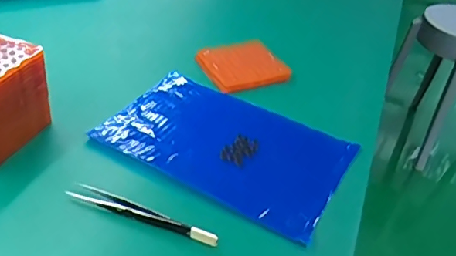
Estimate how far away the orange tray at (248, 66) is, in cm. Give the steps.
Edges: (195, 57), (291, 74)
Physical size parallel to the image plane ≈ 11.9 cm
Apparent size = √((291 − 195)² + (74 − 57)²) = 97 px
Focal length ≈ 480 px
Depth = focal length × physical size ÷ apparent size = 480 × 11.9 ÷ 97 = 58.9 cm
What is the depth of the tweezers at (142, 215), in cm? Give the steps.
Edges: (65, 191), (217, 246)
Physical size parallel to the image plane ≈ 12.7 cm
Apparent size = √((217 − 65)² + (246 − 191)²) = 162 px
Depth = focal length × physical size ÷ apparent size = 480 × 12.7 ÷ 162 = 37.6 cm
